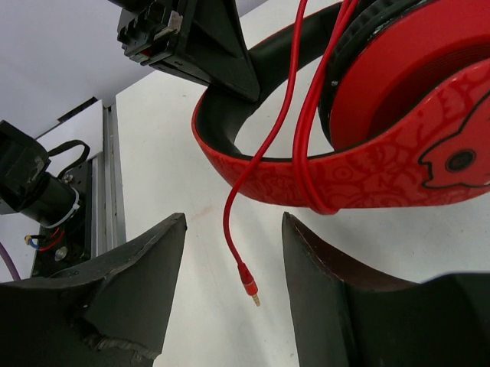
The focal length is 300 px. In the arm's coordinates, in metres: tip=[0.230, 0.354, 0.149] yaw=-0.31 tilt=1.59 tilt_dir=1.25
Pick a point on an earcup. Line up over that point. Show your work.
Earcup: at (381, 13)
Going straight down, the gripper lands at: (297, 306)
Gap right in the image ≈ 0.083 m
Gap up in the image ≈ 0.037 m
Image right, in the arm's axes = (cos(yaw), sin(yaw)) = (cos(-0.31), sin(-0.31)) = (0.952, -0.305)
Image up, in the arm's axes = (-sin(yaw), cos(yaw)) = (0.305, 0.952)
Move = gap right * image right + gap up * image up = 0.083 * (0.952, -0.305) + 0.037 * (0.305, 0.952) = (0.090, 0.010) m
New position = tip + move = (0.230, 0.354) + (0.090, 0.010) = (0.320, 0.364) m
Distance to move = sqrt(0.090^2 + 0.010^2) = 0.091 m
Already lined up (within 0.02 m)? 0.091 >= 0.02, so no
